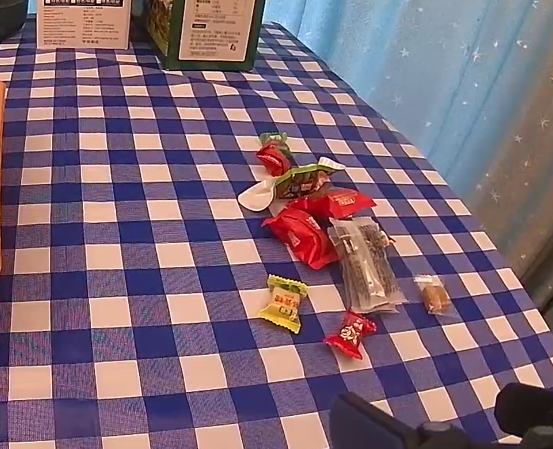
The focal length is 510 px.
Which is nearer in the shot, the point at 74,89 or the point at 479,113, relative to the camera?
the point at 74,89

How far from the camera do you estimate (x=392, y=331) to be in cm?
39.3

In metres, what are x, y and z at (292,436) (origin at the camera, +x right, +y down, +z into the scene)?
(0.014, 0.132, 0.301)

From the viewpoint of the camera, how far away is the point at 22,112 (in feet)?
1.624

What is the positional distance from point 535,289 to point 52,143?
4.546 ft

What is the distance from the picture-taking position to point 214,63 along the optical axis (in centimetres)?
66.6

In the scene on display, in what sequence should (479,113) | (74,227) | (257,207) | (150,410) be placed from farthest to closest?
1. (479,113)
2. (257,207)
3. (74,227)
4. (150,410)

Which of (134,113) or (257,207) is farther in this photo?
(134,113)

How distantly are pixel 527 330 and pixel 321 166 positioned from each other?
0.258 meters

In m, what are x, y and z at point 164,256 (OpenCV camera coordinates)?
(-0.088, 0.025, 0.391)

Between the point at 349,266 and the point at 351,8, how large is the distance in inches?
29.14

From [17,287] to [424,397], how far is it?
0.311 m

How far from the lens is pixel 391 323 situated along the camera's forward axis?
0.399 meters

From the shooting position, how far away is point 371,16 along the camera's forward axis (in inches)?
38.21

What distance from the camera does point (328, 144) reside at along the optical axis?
1.949 ft

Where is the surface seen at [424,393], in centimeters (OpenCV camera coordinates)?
(11.5, 12.2, 35.4)

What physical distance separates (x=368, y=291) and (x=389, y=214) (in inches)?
5.74

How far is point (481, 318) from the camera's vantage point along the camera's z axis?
0.434 metres

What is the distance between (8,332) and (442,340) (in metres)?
0.336

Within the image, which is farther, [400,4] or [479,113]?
[479,113]

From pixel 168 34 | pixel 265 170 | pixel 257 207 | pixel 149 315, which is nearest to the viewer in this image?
pixel 149 315

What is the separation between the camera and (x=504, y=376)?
38.9 centimetres

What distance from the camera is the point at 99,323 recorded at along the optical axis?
32.6 cm
